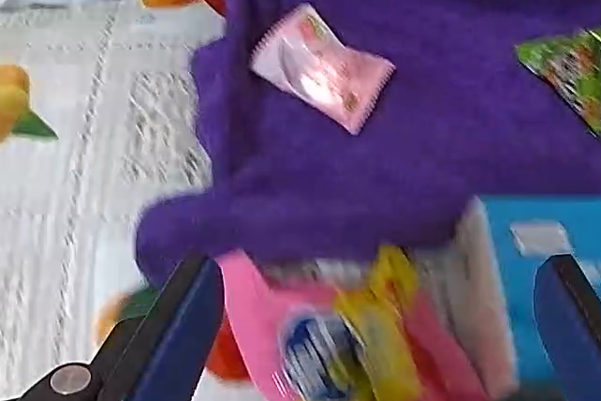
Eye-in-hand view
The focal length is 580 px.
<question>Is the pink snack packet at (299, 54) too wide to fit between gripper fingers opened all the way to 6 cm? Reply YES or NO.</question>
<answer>NO</answer>
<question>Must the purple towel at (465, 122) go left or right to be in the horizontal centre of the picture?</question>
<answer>left</answer>
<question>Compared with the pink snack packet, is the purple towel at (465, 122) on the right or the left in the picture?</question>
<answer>right</answer>
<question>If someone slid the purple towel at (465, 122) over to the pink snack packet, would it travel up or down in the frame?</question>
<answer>up</answer>
